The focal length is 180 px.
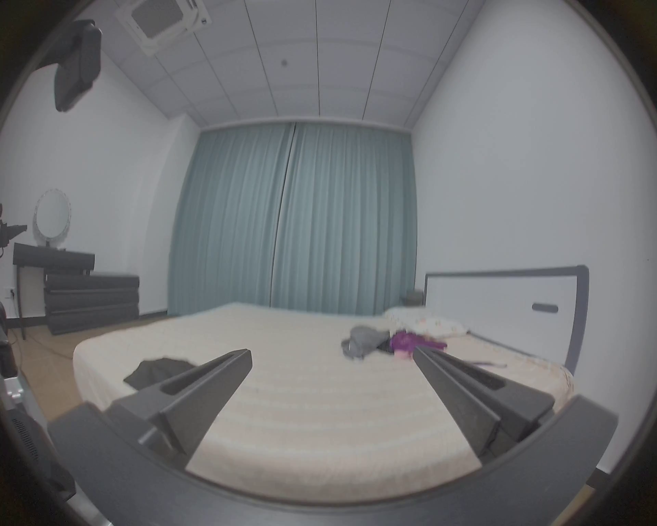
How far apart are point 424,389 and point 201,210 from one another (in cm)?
280.6

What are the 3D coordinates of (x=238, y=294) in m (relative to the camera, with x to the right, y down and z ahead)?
(-1.069, 0.371, 1.977)

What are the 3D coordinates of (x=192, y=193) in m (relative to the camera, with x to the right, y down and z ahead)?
(-1.921, -0.993, 2.047)

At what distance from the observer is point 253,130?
2105 millimetres

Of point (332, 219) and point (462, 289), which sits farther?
point (332, 219)

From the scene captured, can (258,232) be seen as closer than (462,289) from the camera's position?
No

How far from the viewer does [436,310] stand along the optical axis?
1441mm

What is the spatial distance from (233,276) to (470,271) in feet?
7.735

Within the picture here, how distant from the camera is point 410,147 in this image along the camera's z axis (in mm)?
2090

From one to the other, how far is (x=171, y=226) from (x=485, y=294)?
3.468 metres

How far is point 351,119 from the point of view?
202.9cm

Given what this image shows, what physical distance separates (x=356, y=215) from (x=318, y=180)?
0.634 m

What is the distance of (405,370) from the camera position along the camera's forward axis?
2.046ft

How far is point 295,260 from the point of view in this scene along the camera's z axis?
6.556 ft

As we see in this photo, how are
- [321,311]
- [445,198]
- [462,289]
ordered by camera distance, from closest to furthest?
[462,289]
[445,198]
[321,311]

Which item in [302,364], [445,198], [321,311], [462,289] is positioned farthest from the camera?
[321,311]

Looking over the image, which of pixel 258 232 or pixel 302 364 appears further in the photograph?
pixel 258 232

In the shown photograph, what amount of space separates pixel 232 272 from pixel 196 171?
5.457ft

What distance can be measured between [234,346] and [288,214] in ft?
5.340

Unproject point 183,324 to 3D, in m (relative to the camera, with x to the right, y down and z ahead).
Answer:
(-0.850, 0.357, 0.836)

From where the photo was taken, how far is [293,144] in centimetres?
207.9

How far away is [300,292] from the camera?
197.8 cm

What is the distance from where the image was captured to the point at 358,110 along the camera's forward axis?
1.863 metres
